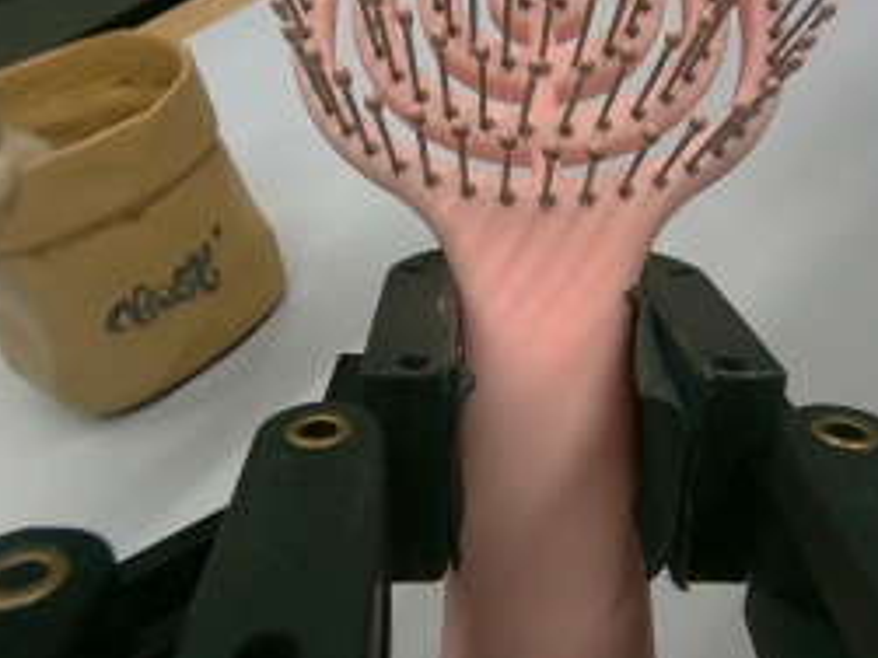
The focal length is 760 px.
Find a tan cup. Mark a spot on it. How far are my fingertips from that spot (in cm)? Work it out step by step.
Where the fingertips would meet: at (557, 360), depth: about 11.2 cm
Tan cup: at (120, 264), depth: about 19.1 cm
Forward = object depth - fingertip depth = 19.1 - 11.2 = 7.9 cm
Right of the fingertips: about -10.3 cm
Down from the fingertips: about -2.3 cm
Straight-line distance = sqrt(forward^2 + right^2 + down^2) = sqrt(7.9^2 + (-10.3)^2 + (-2.3)^2) = 13.2 cm
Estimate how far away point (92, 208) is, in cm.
18.0
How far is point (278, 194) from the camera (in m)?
0.29
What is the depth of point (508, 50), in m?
0.10
